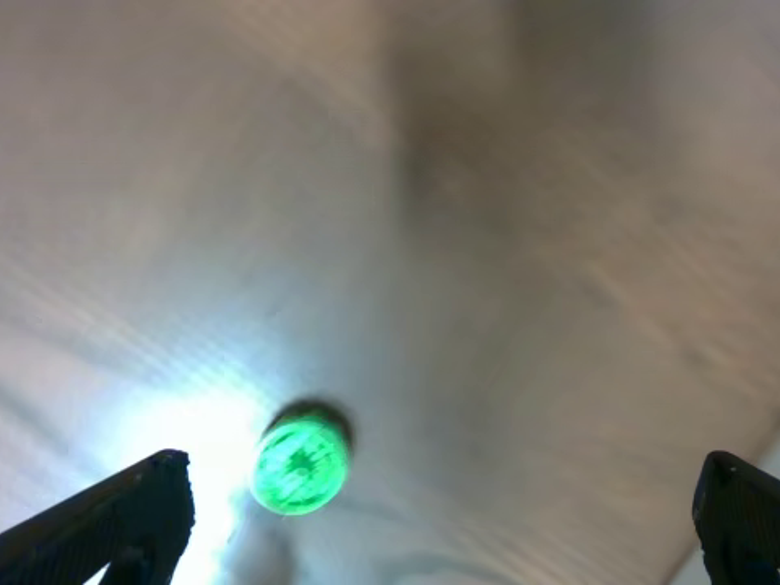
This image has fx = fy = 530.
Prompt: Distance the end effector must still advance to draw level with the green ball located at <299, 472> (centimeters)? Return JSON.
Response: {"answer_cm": 14.9}

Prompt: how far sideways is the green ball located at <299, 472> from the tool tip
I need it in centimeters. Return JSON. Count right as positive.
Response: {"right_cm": -7.5}

